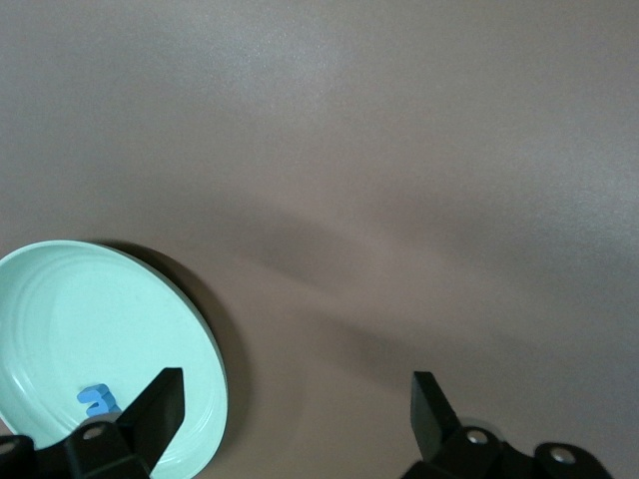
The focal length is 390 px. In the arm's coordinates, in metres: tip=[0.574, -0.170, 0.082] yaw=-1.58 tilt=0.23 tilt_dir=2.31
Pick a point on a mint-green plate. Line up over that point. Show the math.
Mint-green plate: at (92, 316)
Spot straight below the gripper: (329, 307)
Offset right in the picture ~ -0.179 m
Offset up in the picture ~ -0.019 m
Picture right, in the arm's axes = (cos(yaw), sin(yaw)) = (cos(-1.58), sin(-1.58)) = (-0.009, -1.000)
Picture up, in the arm's axes = (-sin(yaw), cos(yaw)) = (1.000, -0.009)
Move = offset right * picture right + offset up * picture up = -0.179 * (-0.009, -1.000) + (-0.019) * (1.000, -0.009) = (-0.017, 0.179) m
Target = tip + move = (0.574, -0.170) + (-0.017, 0.179) = (0.557, 0.009) m
Distance to move = sqrt((-0.017)**2 + 0.179**2) = 0.180 m
Lined up to begin with (within 0.02 m)? 0.180 >= 0.02, so no
